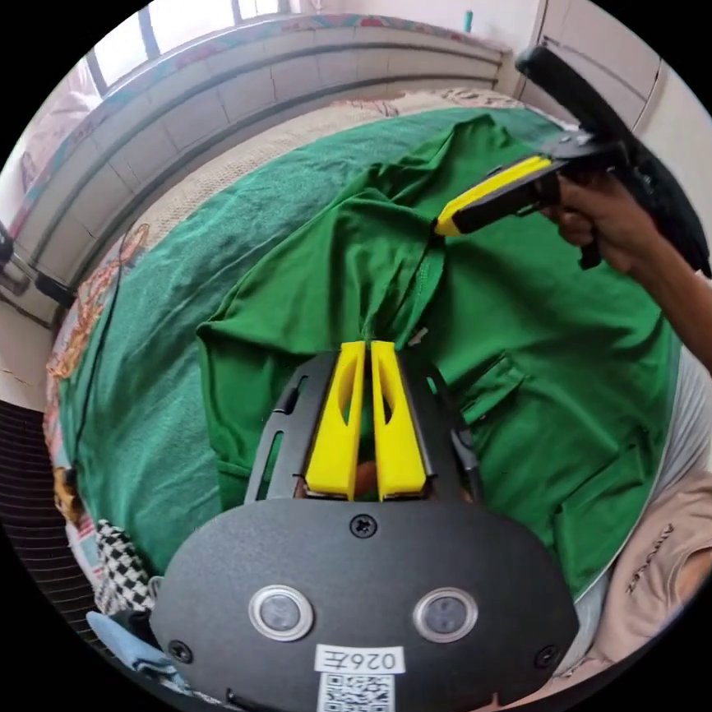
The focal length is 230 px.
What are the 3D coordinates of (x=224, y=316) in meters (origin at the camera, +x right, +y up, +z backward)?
(-0.196, 0.058, -0.312)

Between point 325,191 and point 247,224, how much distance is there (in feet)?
0.497

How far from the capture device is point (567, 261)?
28.5 centimetres

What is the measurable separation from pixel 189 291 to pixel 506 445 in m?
0.500

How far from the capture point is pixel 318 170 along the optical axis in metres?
0.364

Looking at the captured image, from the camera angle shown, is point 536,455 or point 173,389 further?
point 173,389

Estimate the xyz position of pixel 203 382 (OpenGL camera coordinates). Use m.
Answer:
(-0.206, -0.037, -0.274)

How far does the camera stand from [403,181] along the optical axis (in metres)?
0.330

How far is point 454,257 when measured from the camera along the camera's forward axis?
283mm

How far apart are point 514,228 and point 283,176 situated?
44.8cm

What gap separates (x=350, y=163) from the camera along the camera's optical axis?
0.365m

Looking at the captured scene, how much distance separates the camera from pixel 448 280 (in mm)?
274

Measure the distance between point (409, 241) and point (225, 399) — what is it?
1.071ft

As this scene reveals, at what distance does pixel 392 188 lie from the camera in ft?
1.073

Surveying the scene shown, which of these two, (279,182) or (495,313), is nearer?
(495,313)

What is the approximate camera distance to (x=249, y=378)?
279 millimetres

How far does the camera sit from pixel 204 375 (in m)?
0.277

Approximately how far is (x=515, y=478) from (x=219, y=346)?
16.47 inches

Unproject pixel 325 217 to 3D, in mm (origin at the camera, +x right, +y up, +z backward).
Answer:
(-48, 210, -314)

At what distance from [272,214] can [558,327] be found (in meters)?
0.491

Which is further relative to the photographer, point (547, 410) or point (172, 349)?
point (172, 349)
